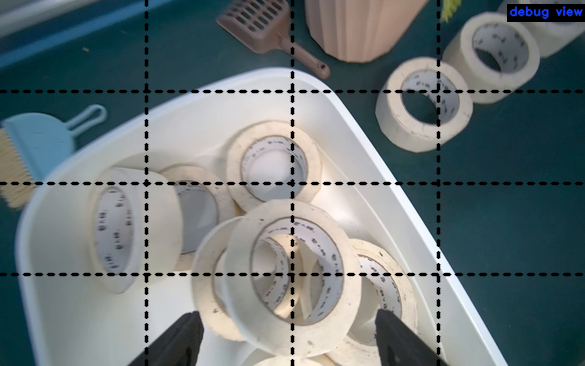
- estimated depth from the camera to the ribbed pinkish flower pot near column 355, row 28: 10.1 inches
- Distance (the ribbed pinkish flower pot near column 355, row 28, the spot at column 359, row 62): 2.6 inches
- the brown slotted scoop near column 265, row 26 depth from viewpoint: 11.8 inches
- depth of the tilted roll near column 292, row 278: 8.7 inches
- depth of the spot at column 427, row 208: 11.0 inches
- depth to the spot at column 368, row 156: 7.8 inches
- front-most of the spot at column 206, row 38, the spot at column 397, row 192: the spot at column 397, row 192
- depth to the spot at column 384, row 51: 11.8 inches
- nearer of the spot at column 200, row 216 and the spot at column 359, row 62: the spot at column 200, row 216
